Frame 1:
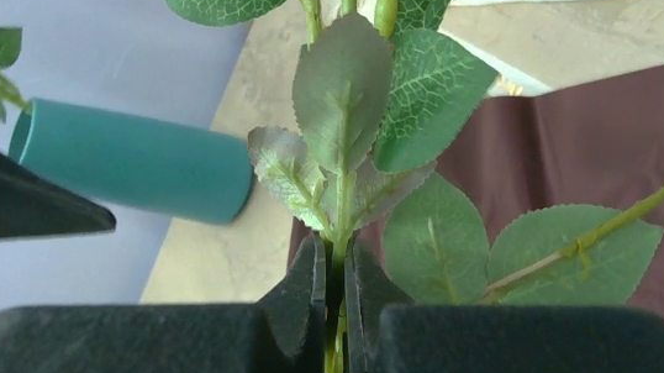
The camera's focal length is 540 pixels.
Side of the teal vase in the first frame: left.
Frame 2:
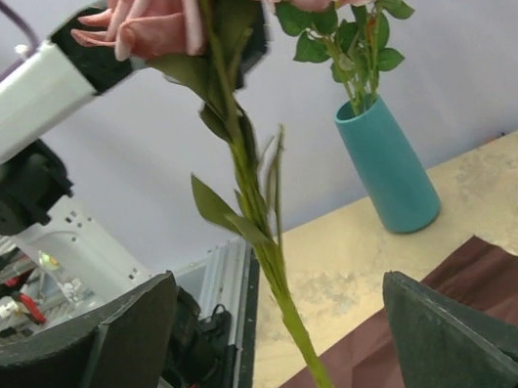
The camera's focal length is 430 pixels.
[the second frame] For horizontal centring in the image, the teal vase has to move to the left.
